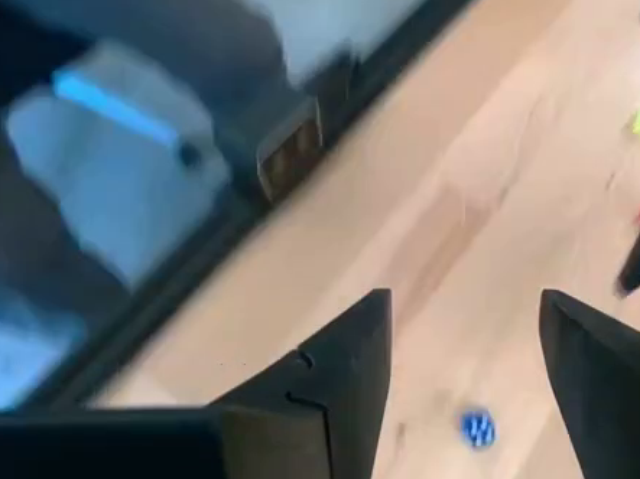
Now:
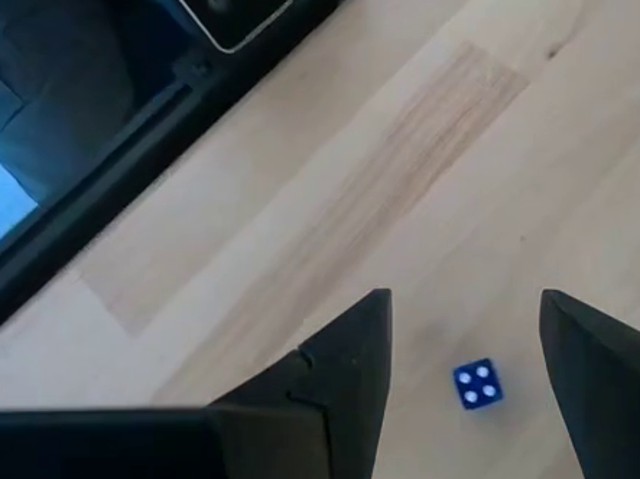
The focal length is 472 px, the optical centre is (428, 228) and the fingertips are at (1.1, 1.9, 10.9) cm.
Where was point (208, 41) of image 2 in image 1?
[257, 180]
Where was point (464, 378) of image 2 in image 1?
[467, 427]
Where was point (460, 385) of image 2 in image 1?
[464, 433]
